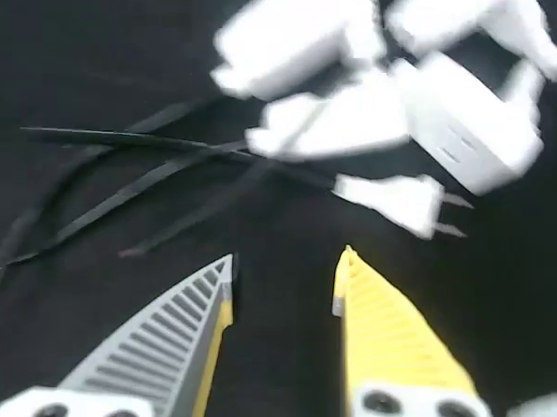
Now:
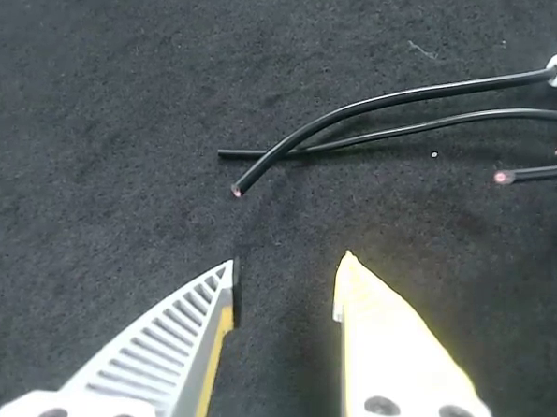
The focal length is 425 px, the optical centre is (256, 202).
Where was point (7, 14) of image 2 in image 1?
out of view
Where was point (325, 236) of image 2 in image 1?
[87, 277]
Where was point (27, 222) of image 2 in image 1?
out of view
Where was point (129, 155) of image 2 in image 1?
out of view
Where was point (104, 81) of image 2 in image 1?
out of view
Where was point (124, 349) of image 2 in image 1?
on the gripper
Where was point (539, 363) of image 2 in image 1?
[269, 323]
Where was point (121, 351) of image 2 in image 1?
on the gripper
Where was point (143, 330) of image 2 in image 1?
on the gripper
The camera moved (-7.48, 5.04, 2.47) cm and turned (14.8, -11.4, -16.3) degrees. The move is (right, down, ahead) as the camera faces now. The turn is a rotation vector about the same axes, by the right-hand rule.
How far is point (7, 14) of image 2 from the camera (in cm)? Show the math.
In image 1: out of view, so can't triangulate
Depth ≈ 20.3 cm
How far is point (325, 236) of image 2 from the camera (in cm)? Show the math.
In image 1: (87, 277)
Lens distortion: small
Corrected for the turn = (87, 277) rotated by (-14.8, 11.4, 16.3) degrees = (141, 348)
Disparity in x = 141 - 325 = -184 px
Pixels from centre = 141 - 256 = -115 px
Depth = (focal length * move right - pixels from centre * move ahead) / disparity = (425 * (-7.48) - (-115) * 2.47) / (-184) = (-3179 - (-284.05)) / (-184) = -2894.95 / (-184) = 15.7 cm
